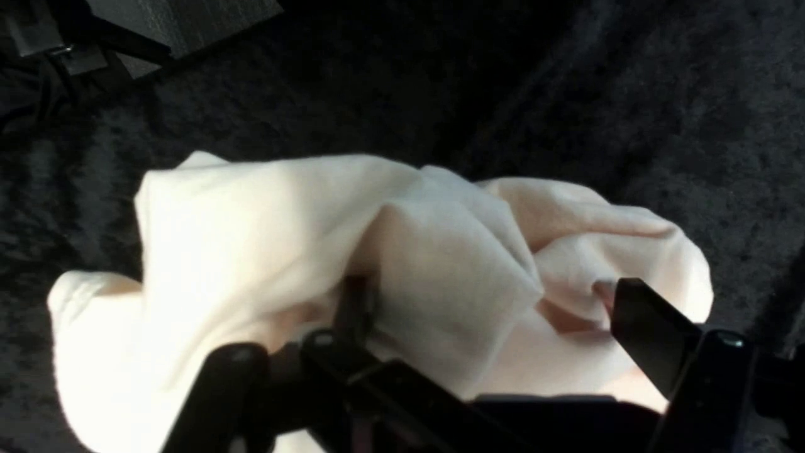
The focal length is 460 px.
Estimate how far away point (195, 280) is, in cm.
14.4
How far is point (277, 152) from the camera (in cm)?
19.5
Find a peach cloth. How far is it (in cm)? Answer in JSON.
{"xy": [446, 271], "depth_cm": 14.1}
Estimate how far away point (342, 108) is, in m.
0.191
